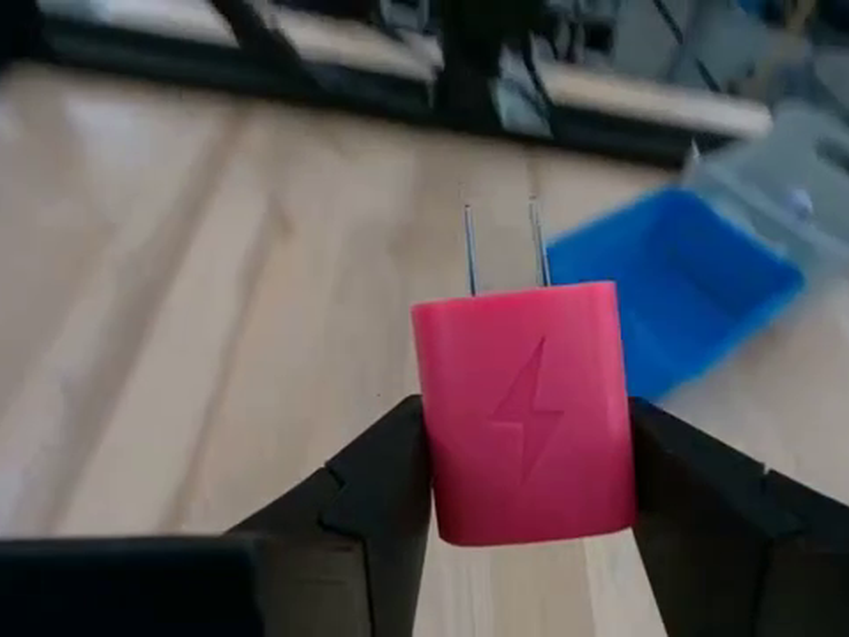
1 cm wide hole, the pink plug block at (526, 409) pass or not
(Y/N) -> N
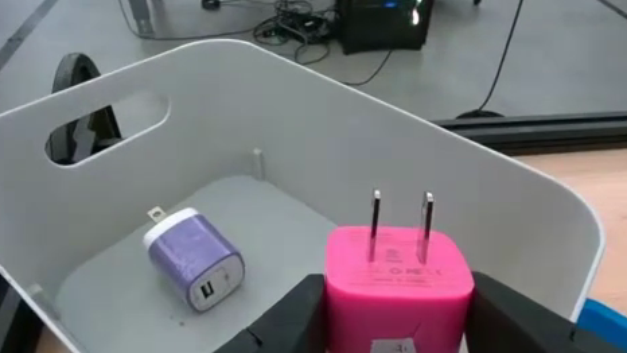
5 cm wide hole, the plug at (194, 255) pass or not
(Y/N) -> Y
